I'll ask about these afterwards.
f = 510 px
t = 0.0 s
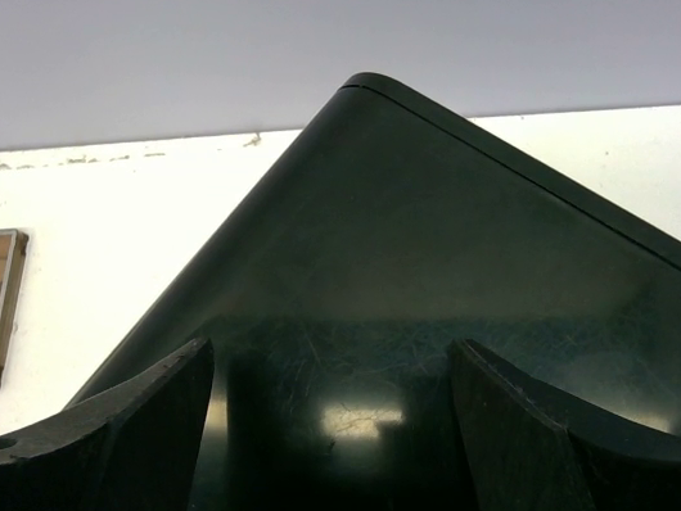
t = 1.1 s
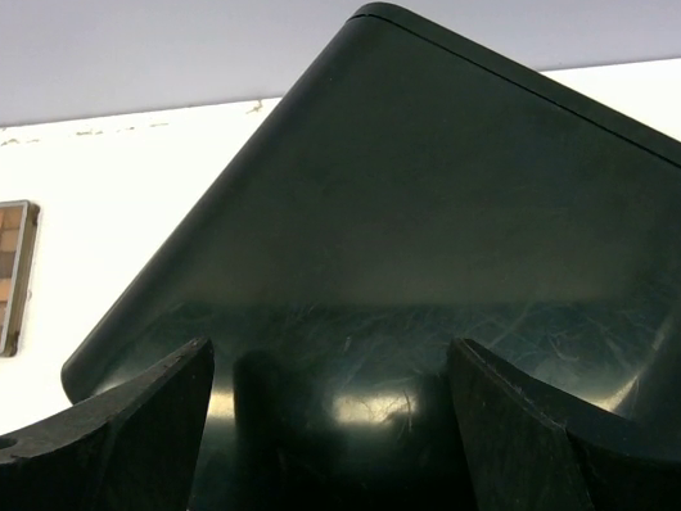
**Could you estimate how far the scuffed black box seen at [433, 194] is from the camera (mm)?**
I'd estimate 171 mm.

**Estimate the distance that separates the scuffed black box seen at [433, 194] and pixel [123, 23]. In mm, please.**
285 mm or so.

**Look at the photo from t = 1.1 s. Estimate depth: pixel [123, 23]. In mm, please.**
Looks like 346 mm.

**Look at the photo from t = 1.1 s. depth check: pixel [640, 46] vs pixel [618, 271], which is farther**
Pixel [640, 46] is the farther one.

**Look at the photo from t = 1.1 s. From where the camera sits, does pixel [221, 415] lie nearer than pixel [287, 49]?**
yes

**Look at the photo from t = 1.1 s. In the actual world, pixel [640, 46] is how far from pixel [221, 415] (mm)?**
It comes to 376 mm.

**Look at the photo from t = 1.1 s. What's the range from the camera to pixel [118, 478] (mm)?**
Roughly 84 mm.

